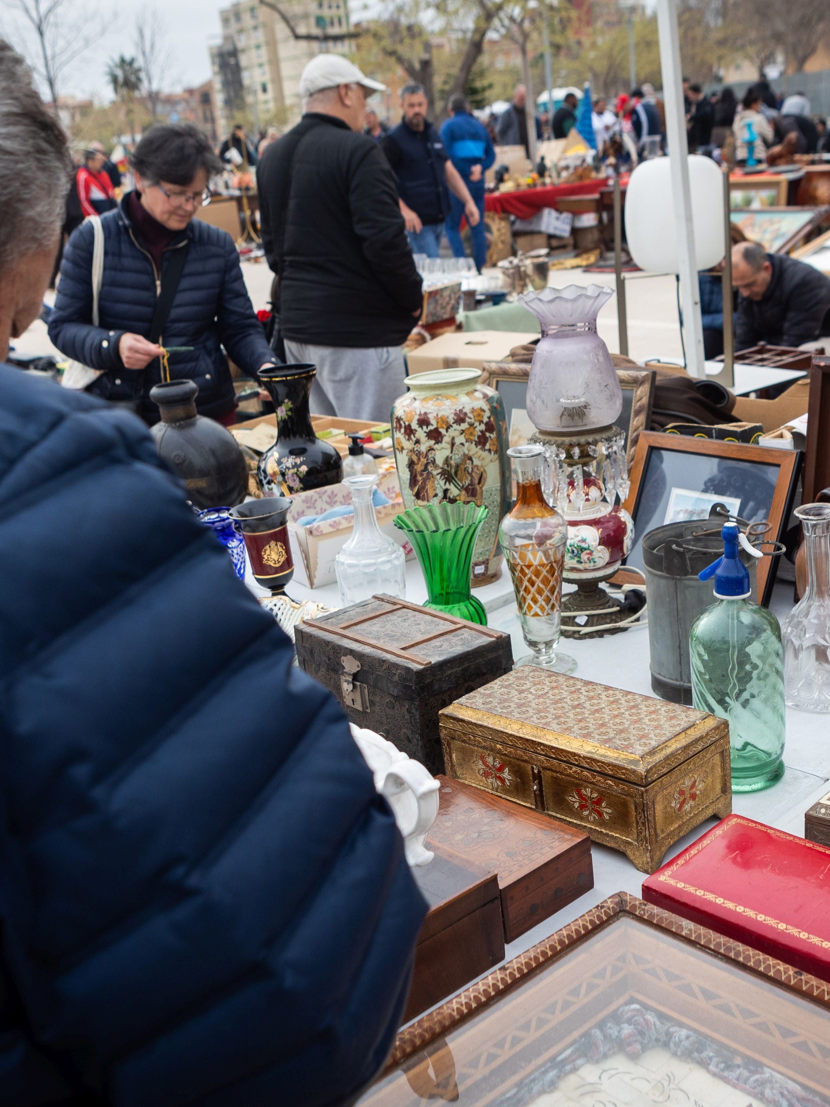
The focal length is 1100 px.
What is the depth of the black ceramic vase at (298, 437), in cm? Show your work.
Endpoints: (298, 363), (298, 492)
Physical size: about 29.4 cm
Apparent size = 492 - 363 = 129 px
Depth = focal length * physical size / apparent size = 1100 * 29.4 / 129 = 250.7 cm
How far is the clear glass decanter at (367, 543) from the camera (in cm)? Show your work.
Endpoints: (352, 476), (369, 598)
Physical size: about 22.4 cm
Apparent size = sqrt((369 - 352)^2 + (598 - 476)^2) = 123 px
Depth = focal length * physical size / apparent size = 1100 * 22.4 / 123 = 200.3 cm
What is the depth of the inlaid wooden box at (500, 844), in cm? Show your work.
Endpoints: (439, 775), (552, 914)
Physical size: about 20.3 cm
Apparent size = sqrt((552 - 439)^2 + (914 - 775)^2) = 179 px
Depth = focal length * physical size / apparent size = 1100 * 20.3 / 179 = 124.7 cm
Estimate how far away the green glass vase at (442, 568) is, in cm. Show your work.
Endpoints: (440, 502), (440, 611)
Physical size: about 18.0 cm
Apparent size = 611 - 502 = 109 px
Depth = focal length * physical size / apparent size = 1100 * 18.0 / 109 = 181.7 cm
